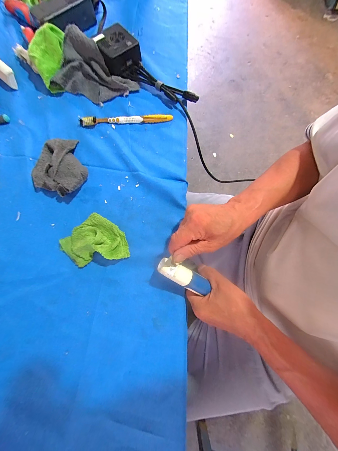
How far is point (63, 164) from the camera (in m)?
0.31
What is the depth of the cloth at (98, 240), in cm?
30.3
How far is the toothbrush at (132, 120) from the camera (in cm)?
37.2
